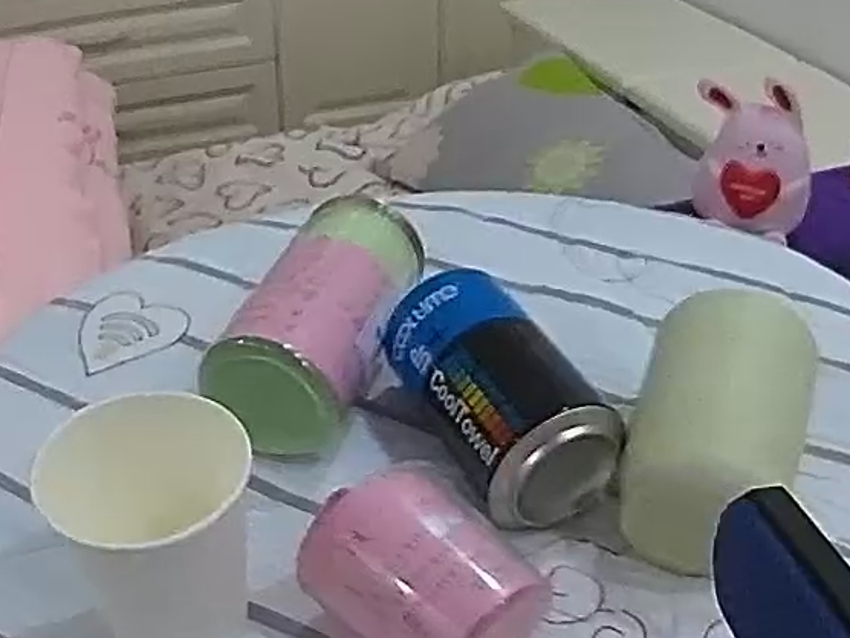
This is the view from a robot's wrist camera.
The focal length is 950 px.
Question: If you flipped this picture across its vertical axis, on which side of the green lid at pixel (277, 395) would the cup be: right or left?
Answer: right

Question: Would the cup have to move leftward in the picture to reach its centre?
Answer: no

